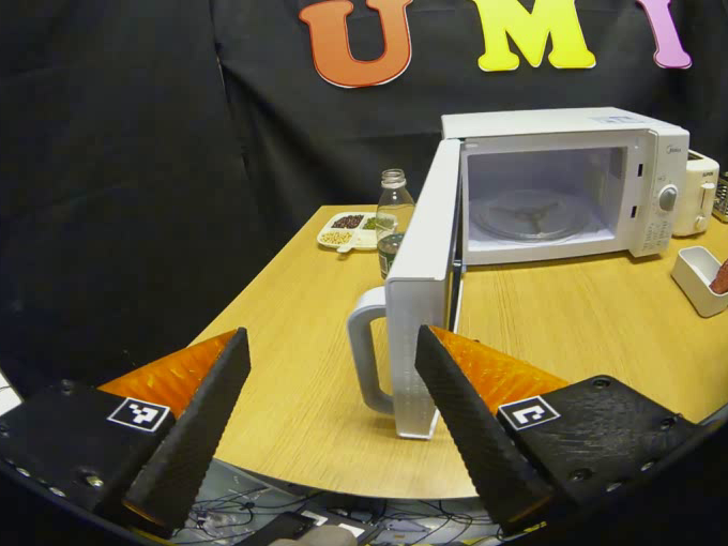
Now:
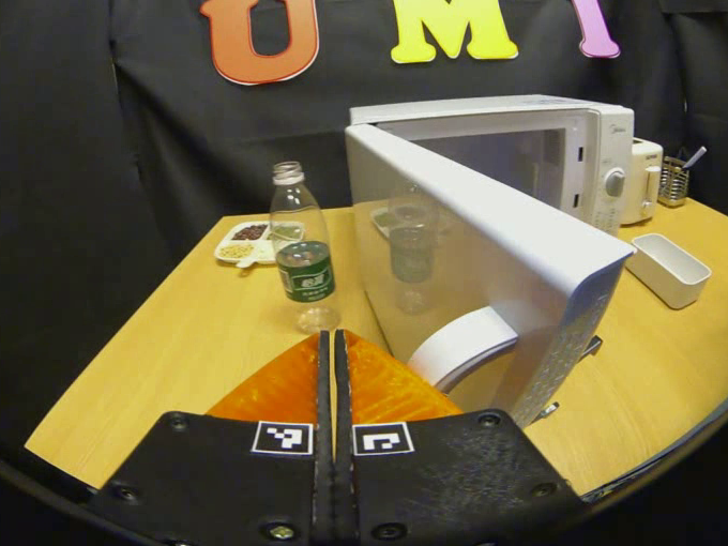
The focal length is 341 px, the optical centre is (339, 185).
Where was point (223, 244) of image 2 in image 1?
[324, 231]
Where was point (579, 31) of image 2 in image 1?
[653, 41]
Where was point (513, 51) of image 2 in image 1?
[591, 61]
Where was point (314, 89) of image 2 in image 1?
[408, 92]
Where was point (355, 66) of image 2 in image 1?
[445, 73]
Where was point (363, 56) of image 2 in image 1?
[452, 63]
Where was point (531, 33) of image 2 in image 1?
[608, 43]
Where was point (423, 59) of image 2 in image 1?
[508, 67]
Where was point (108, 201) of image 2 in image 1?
[215, 189]
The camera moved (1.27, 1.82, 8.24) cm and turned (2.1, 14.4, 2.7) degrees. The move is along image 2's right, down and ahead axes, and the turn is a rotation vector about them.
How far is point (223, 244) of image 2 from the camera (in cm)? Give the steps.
Match in image 1: (324, 231)
Lens distortion: too large to triangulate
Depth ≈ 57.0 cm
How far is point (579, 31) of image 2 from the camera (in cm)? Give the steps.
Match in image 1: (653, 41)
Lens distortion: too large to triangulate
Depth ≈ 69.7 cm
